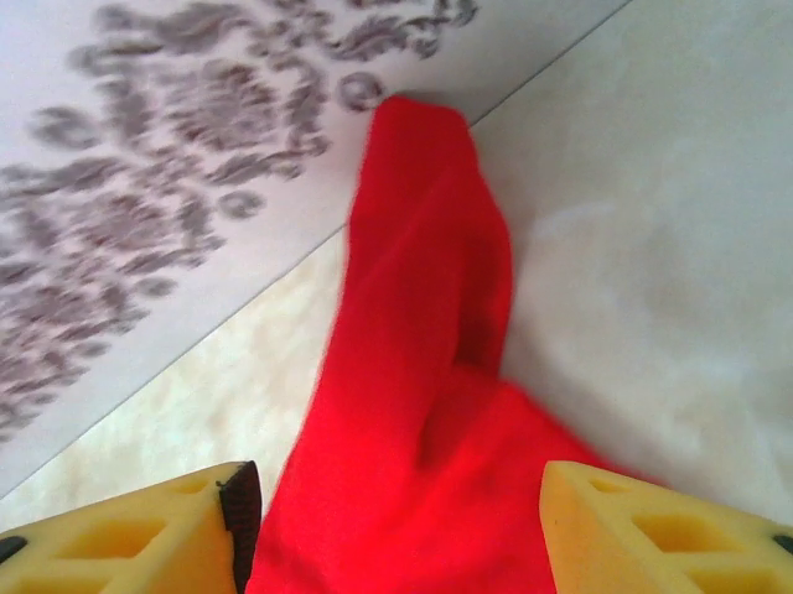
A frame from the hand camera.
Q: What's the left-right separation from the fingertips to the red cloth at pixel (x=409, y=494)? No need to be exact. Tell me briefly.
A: 3 millimetres to the right.
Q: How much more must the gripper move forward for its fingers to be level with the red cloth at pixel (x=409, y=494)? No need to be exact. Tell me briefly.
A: Still 32 millimetres.
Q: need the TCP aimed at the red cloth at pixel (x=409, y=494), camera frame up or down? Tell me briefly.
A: Camera frame says down.
